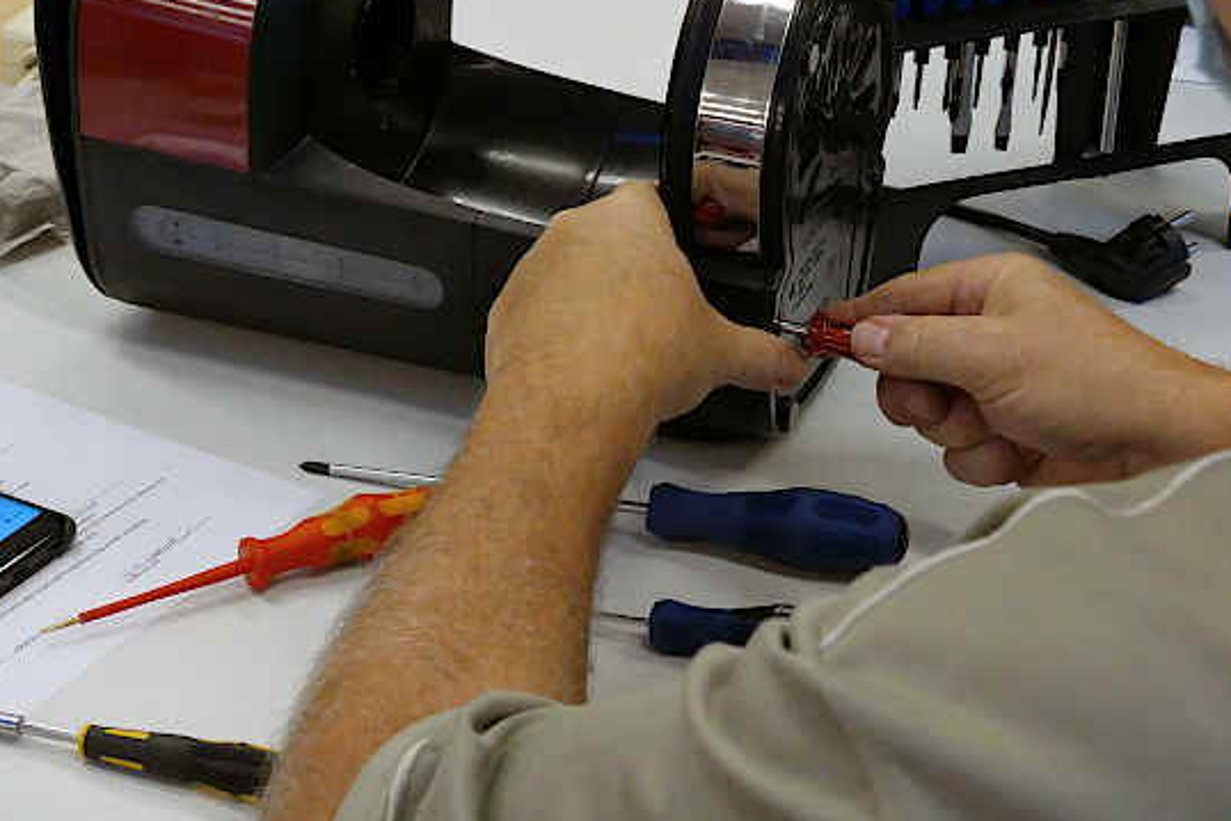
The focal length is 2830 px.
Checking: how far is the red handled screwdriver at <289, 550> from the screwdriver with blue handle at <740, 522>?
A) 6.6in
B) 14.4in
A)
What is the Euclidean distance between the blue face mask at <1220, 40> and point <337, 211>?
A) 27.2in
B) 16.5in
B)
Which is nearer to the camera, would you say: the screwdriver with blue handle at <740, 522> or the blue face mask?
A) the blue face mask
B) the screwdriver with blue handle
A)
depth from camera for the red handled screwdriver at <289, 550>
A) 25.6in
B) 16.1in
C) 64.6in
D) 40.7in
D)
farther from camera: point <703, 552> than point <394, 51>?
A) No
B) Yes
A)
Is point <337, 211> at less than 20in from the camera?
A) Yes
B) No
B)
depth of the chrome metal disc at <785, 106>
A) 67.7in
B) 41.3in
B)
